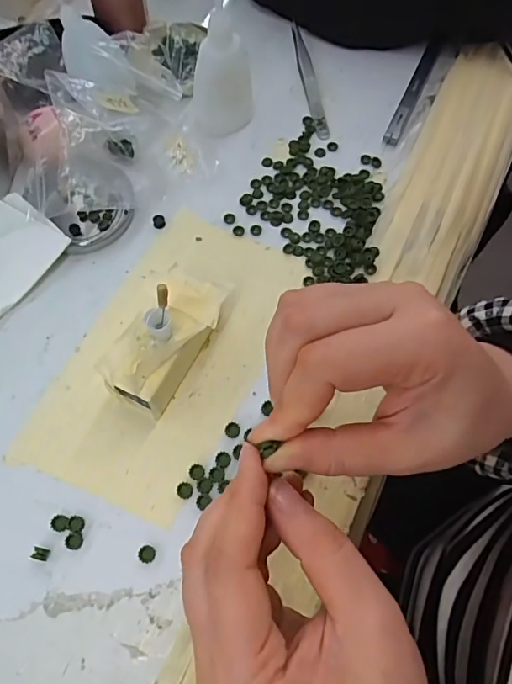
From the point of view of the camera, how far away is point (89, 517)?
263 mm

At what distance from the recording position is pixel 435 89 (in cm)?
40.4

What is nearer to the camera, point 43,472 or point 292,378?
point 292,378

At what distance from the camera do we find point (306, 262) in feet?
1.10

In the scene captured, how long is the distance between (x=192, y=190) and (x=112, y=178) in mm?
59

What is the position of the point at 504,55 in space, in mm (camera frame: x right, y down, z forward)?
(196, -227, 404)

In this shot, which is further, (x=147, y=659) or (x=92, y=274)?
(x=92, y=274)

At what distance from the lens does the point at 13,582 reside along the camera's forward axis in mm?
249

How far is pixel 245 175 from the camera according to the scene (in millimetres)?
364

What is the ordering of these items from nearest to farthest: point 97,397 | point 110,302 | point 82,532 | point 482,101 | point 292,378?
point 292,378, point 82,532, point 97,397, point 110,302, point 482,101

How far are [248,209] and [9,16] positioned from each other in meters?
0.32

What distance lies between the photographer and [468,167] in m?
0.36

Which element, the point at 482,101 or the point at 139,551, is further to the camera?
the point at 482,101

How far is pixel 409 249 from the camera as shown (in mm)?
336

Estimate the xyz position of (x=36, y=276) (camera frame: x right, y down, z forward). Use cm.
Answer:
(-14.6, -4.3, 32.0)

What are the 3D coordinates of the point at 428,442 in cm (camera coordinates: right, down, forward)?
(6.6, 3.9, 18.9)

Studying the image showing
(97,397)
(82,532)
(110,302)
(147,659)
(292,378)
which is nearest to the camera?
(292,378)

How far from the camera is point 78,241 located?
343mm

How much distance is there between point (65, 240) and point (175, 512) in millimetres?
195

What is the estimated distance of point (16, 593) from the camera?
0.25 metres

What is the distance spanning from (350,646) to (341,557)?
0.091ft

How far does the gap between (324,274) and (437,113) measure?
6.67 inches

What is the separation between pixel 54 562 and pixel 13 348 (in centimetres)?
13.3
